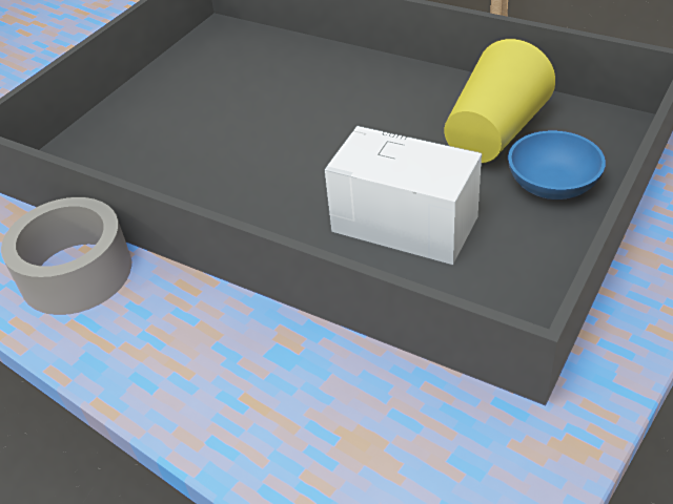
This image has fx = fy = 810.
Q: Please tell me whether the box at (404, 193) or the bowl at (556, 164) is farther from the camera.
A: The bowl.
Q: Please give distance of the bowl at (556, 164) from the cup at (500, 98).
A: 8.9 centimetres.
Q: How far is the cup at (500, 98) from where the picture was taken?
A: 76.0 centimetres.
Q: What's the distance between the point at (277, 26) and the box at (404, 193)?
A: 44.5 centimetres.
